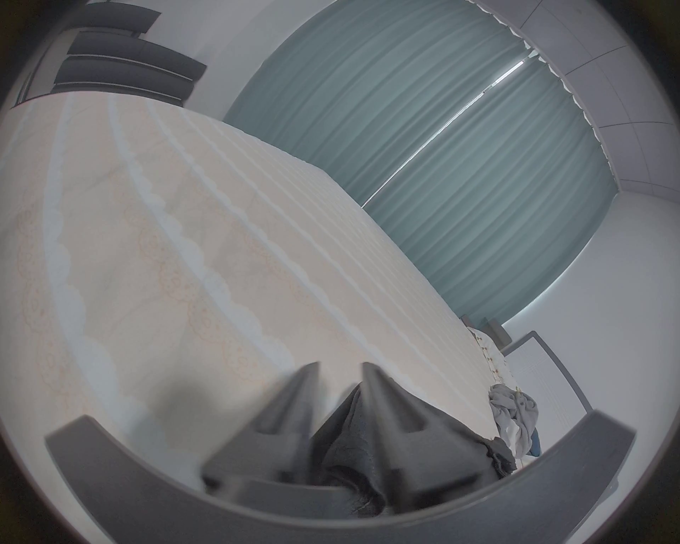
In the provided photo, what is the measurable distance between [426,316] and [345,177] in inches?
47.28

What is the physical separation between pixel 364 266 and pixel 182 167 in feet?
0.974

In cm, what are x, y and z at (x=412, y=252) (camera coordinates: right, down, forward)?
(57.7, -14.9, 136.4)

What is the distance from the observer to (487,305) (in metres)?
1.347

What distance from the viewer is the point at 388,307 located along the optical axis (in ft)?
0.923

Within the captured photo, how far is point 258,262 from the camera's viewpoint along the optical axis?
14.1 cm

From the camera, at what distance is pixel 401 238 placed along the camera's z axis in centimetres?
135.0

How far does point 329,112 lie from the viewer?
1.136m

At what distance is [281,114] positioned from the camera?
47.77 inches

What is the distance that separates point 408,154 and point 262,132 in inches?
48.86

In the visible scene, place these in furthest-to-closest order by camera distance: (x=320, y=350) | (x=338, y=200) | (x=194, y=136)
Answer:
(x=338, y=200)
(x=194, y=136)
(x=320, y=350)

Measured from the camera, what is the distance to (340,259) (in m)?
0.269

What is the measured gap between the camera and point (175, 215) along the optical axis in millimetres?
103

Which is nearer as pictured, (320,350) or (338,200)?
(320,350)

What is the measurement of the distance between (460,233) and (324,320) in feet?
4.783

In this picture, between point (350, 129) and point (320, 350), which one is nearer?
point (320, 350)

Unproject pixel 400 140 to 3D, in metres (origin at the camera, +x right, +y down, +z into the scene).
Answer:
(0.440, -0.940, 1.102)

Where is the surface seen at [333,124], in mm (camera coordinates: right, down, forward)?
(-42, -1119, 1167)

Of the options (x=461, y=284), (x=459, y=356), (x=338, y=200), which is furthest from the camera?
(x=461, y=284)

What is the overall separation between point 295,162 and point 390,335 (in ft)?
2.158

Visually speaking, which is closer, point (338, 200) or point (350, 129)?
point (338, 200)

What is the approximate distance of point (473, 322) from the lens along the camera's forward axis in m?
1.431

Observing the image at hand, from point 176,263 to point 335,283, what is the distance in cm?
15.7
